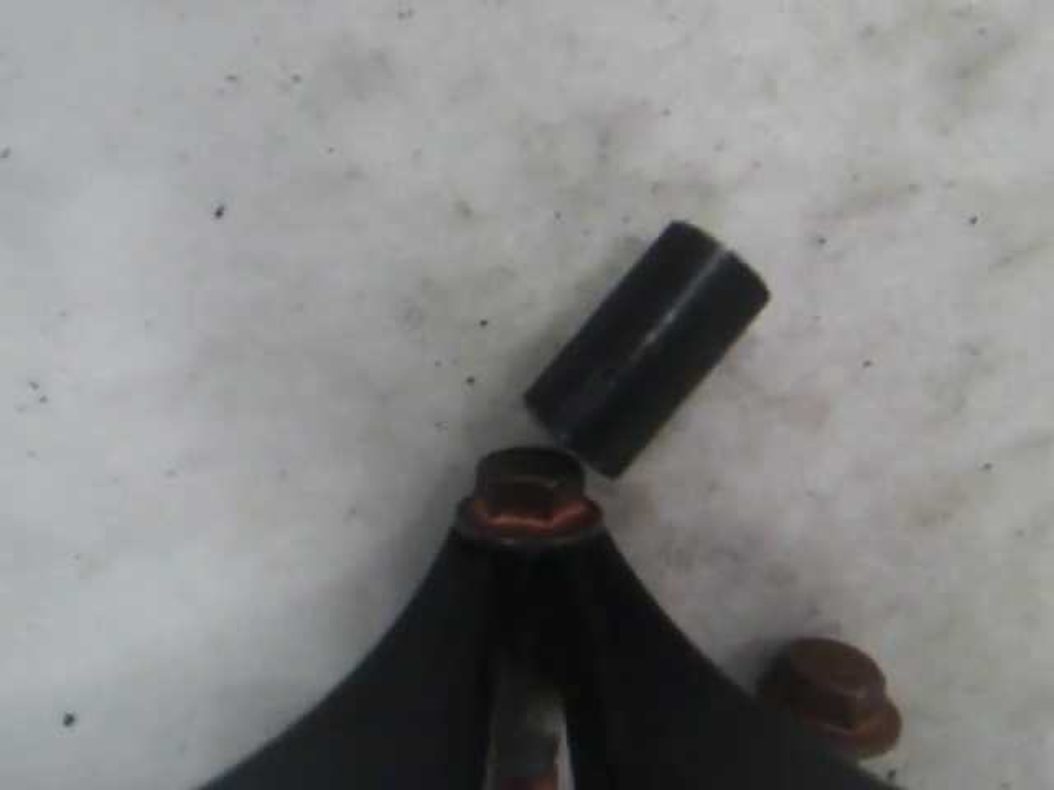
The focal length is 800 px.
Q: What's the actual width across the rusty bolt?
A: 0.017 m
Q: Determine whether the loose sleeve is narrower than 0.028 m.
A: yep
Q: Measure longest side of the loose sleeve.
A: 0.034 m
